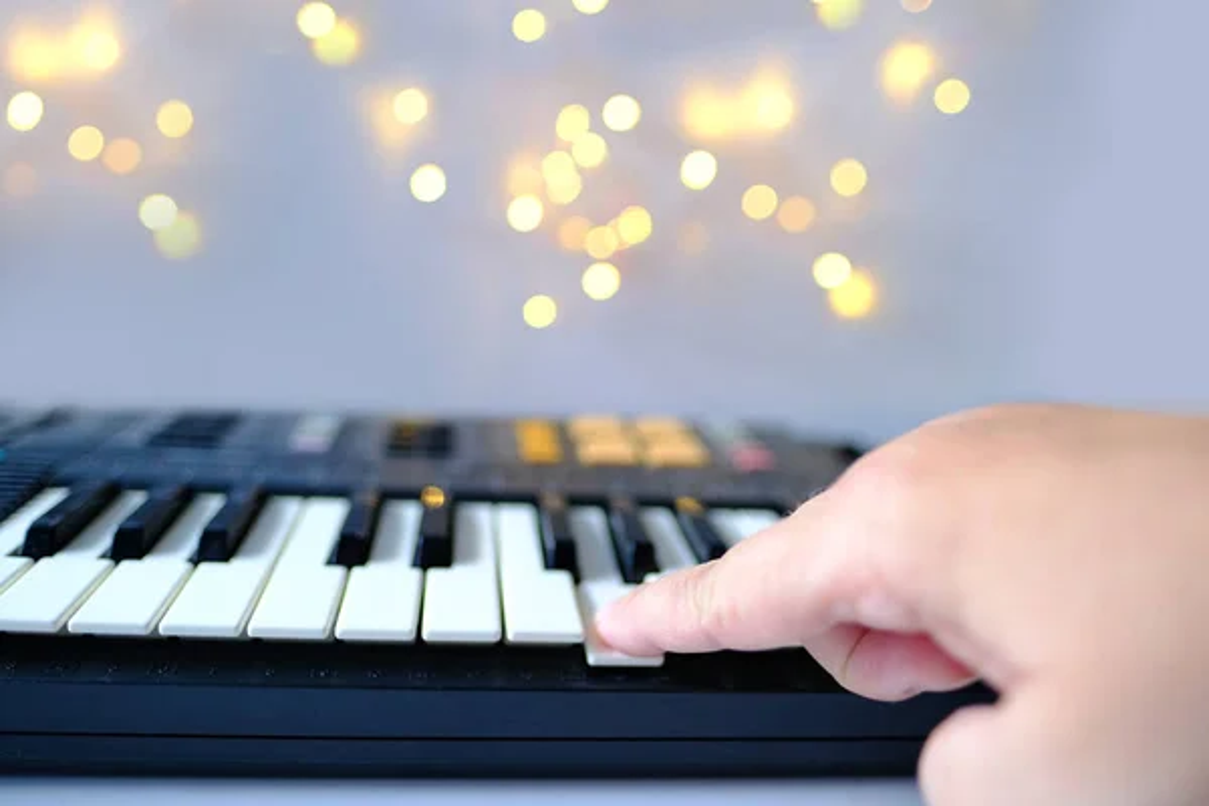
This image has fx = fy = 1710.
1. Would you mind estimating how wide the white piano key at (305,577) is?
about 18 mm
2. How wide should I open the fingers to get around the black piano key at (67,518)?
about 9 mm
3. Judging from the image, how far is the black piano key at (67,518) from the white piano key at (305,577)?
about 66 mm
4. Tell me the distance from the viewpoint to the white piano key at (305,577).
about 422 mm
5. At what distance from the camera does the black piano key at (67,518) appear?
about 437 mm
